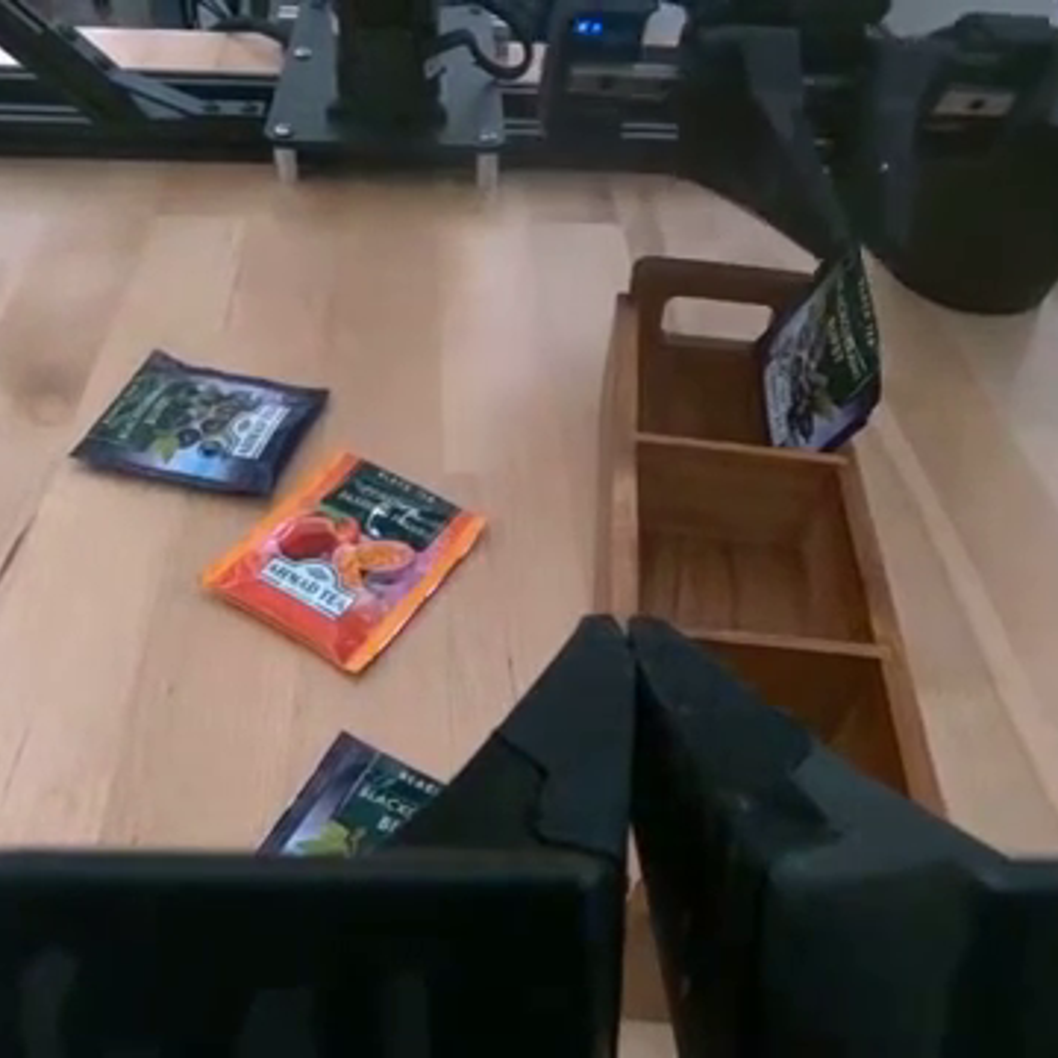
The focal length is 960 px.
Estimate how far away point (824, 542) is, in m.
0.32
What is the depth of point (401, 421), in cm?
38.0
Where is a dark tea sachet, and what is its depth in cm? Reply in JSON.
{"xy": [201, 427], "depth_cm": 36.2}
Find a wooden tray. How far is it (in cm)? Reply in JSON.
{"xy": [739, 556], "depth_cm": 32.8}
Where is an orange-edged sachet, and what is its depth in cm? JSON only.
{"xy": [360, 545], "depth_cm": 32.6}
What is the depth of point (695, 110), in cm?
33.2
